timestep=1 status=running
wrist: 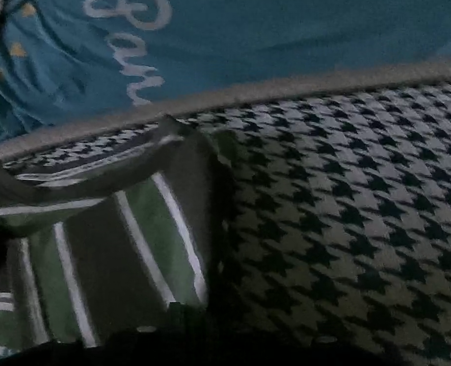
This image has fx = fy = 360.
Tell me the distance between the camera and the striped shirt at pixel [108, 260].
approx. 0.203 m
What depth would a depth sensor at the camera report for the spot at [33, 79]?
approx. 0.334 m
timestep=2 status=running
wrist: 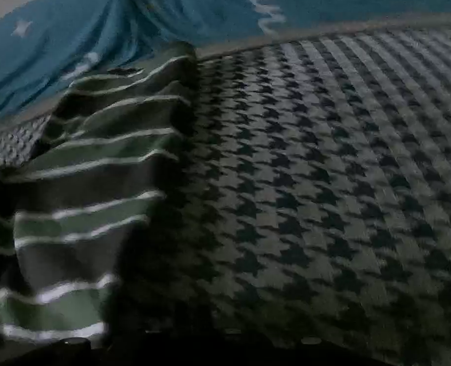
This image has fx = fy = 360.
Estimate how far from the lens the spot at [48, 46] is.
approx. 0.471 m
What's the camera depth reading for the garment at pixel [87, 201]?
approx. 0.250 m
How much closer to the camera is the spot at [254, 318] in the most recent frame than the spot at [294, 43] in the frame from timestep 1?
0.176 m
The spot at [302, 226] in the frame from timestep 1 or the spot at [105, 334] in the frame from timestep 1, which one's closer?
the spot at [105, 334] in the frame from timestep 1
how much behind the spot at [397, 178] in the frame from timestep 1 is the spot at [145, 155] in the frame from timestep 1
approx. 0.055 m
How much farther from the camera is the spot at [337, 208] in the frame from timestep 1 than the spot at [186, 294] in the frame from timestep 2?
0.035 m
